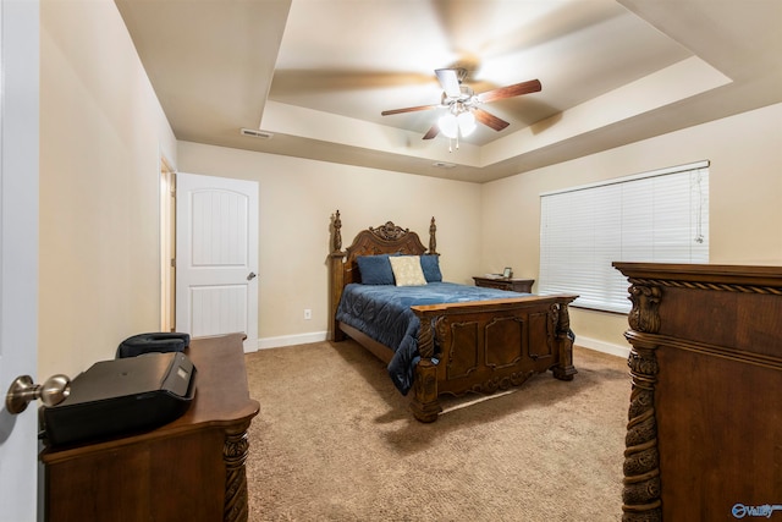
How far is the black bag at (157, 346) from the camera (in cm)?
148.4
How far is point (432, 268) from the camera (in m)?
4.418
